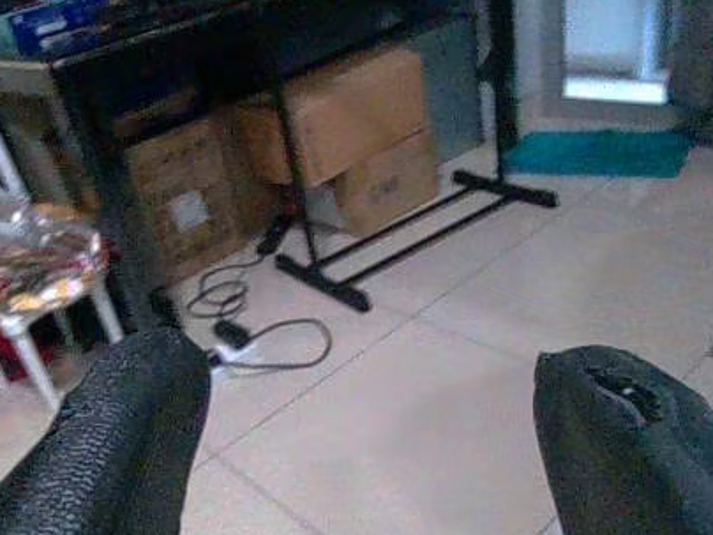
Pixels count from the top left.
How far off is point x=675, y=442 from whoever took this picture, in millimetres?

73

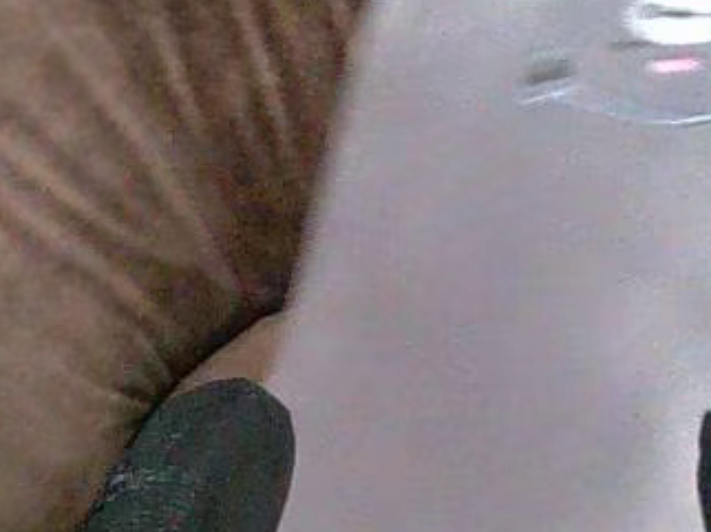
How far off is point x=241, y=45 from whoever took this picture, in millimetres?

626

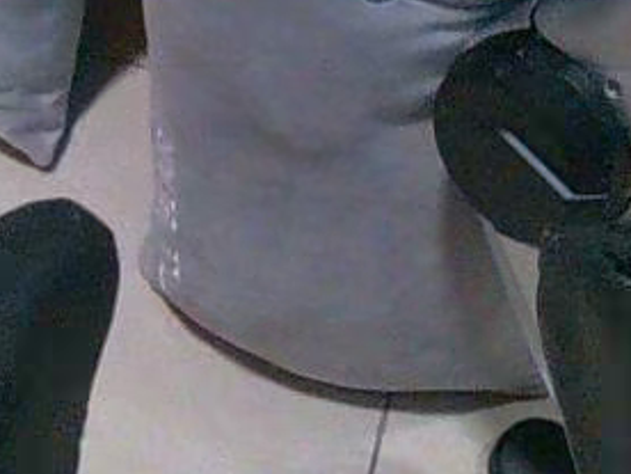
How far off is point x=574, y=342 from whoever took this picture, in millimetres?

98

